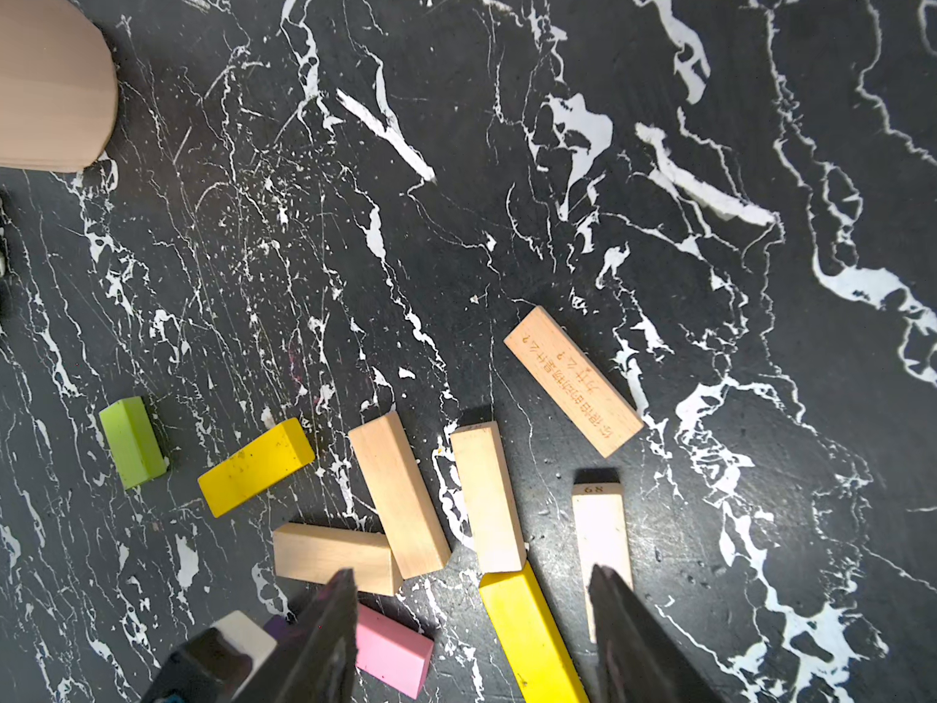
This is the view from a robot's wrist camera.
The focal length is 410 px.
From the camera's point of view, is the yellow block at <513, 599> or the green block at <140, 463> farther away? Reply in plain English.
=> Given the green block at <140, 463> and the yellow block at <513, 599>, the farther one from the lens is the green block.
